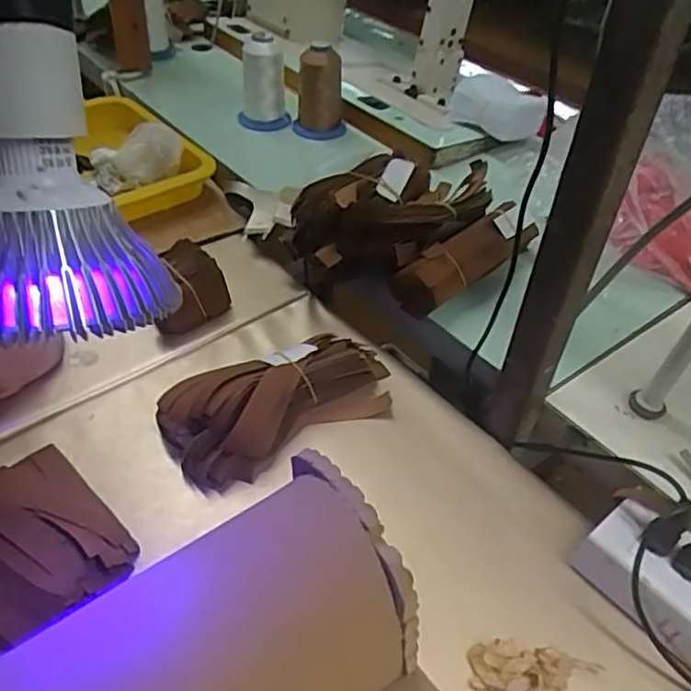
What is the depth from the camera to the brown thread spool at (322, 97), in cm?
81.0
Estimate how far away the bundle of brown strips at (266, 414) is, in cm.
52.7
